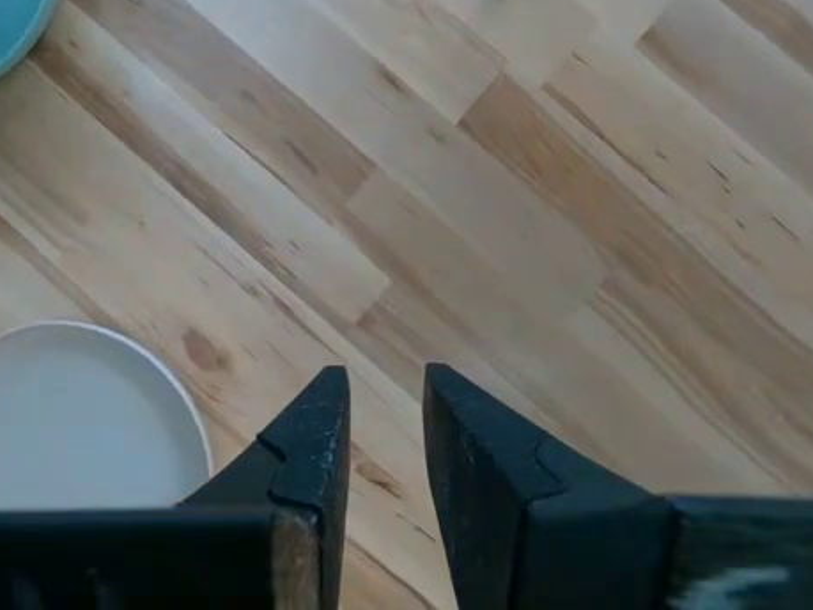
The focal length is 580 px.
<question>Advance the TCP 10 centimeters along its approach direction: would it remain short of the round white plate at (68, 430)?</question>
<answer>yes</answer>
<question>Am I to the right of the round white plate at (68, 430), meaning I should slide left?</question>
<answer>yes</answer>
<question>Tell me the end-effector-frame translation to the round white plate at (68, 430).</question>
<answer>left: 18.1 centimeters, down: 15.6 centimeters, forward: 21.8 centimeters</answer>
